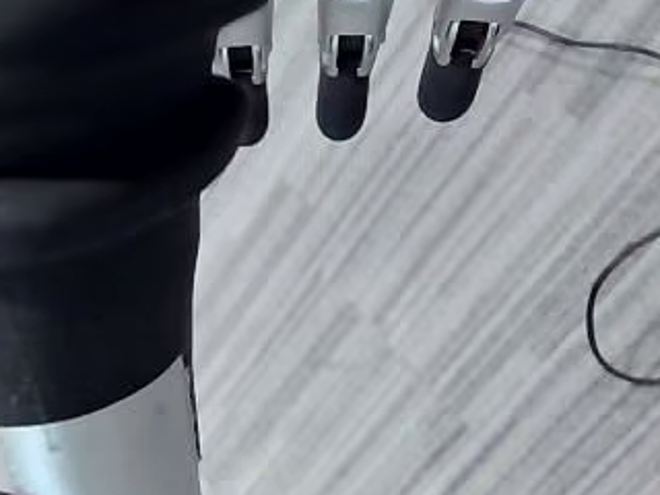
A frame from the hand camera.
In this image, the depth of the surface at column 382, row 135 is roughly 94.4 cm.
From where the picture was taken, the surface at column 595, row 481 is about 63.3 cm away.
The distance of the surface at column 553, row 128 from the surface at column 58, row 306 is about 78.6 cm.
